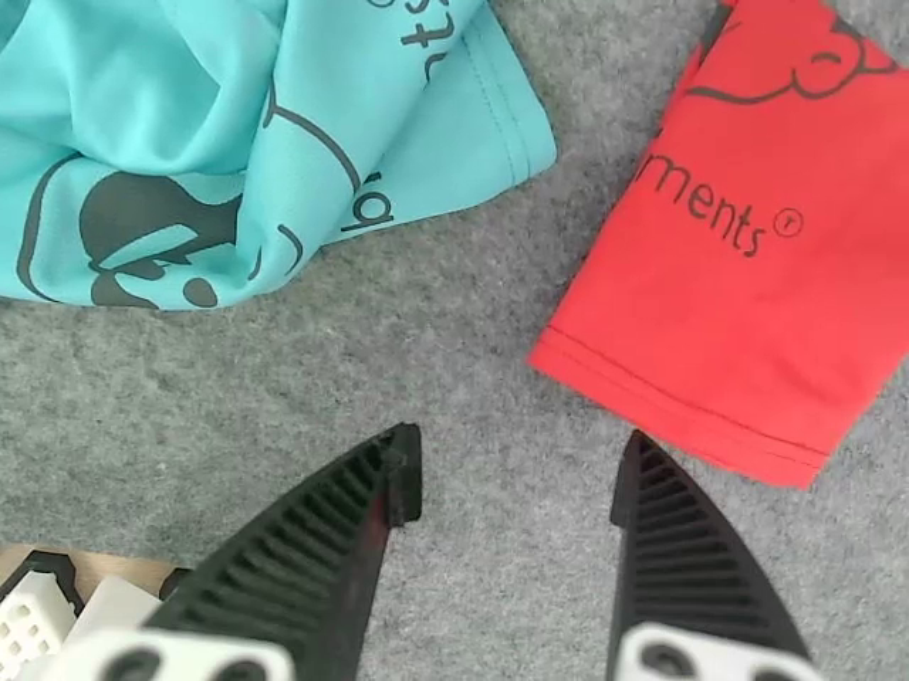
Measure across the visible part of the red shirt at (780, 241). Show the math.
Physical span ≈ 16.5 cm
Endpoints: (671, 442), (883, 52)
Span in the image = √((883 − 671)² + (442 − 52)²) = 444 px
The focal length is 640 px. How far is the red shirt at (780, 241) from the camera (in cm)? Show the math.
Distance from the camera = focal length × physical span / span in the image = 640 × 16.5 / 444 = 23.8 cm
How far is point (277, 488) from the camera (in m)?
0.26
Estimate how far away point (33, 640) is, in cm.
24.7
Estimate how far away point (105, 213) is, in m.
0.21
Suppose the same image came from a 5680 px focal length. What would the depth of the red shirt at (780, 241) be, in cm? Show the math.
Distance from the camera = focal length × physical span / span in the image = 5680 × 16.5 / 444 = 211.1 cm
